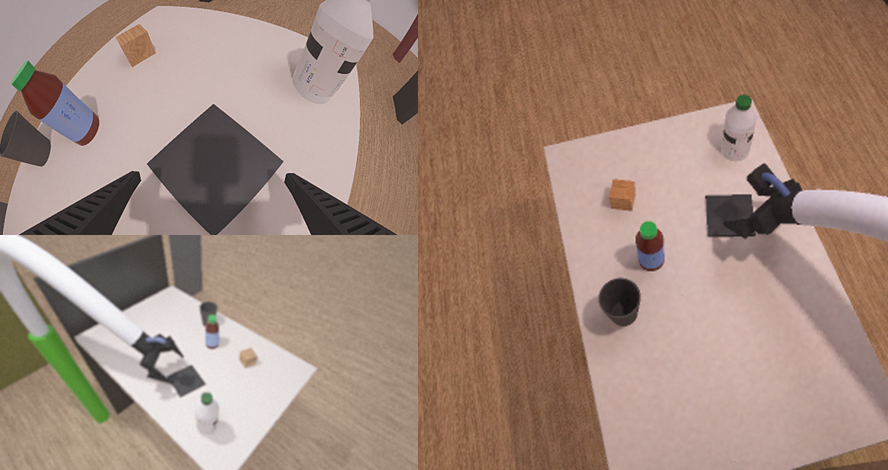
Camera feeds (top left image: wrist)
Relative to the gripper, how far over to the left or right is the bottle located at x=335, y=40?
11.0 cm right
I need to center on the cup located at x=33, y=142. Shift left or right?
left
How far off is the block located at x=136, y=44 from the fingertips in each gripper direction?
11.5 cm left, 12.2 cm up and 14.7 cm forward
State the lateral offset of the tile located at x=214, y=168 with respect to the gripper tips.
0.2 cm right
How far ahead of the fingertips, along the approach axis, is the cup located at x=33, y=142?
4.0 cm
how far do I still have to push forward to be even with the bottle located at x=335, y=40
3.6 cm
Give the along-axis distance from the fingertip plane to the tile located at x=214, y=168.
4.6 cm
